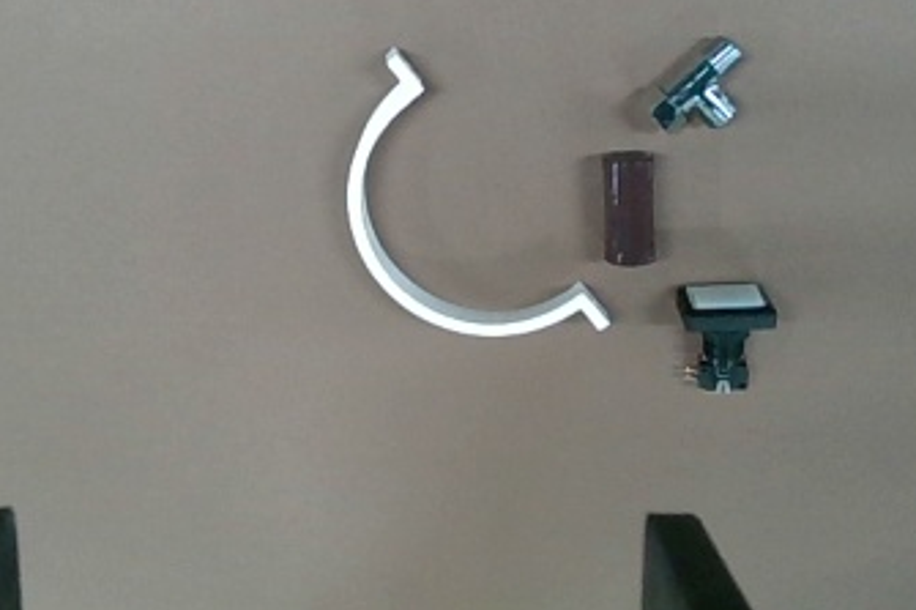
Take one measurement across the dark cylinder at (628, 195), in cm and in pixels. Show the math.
Real size ≈ 6.3 cm
Opposite edges: (628, 151), (628, 263)
Size in pixels = 263 - 151 = 112 px
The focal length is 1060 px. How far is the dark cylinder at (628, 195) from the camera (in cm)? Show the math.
Distance = focal length × real size / size in pixels = 1060 × 6.3 / 112 = 59.6 cm
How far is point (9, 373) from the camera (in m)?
0.671
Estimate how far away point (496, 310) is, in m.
0.636
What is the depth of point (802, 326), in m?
0.624
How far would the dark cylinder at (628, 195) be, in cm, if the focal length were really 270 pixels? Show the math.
Distance = focal length × real size / size in pixels = 270 × 6.3 / 112 = 15.2 cm
